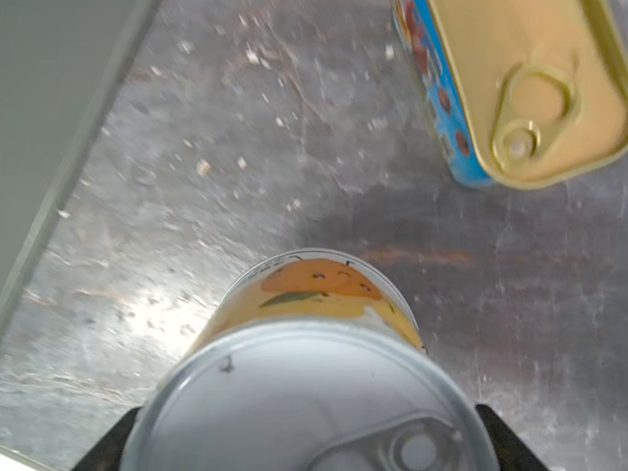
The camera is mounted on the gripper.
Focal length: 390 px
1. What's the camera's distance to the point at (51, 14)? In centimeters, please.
13.7 cm
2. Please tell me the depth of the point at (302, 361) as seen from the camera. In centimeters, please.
7.4 cm
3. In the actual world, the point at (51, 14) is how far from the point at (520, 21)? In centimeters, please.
16.5 cm
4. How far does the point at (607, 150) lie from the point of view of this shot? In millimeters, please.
129 mm
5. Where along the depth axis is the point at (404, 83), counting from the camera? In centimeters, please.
17.8 cm
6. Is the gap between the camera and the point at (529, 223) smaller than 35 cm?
Yes
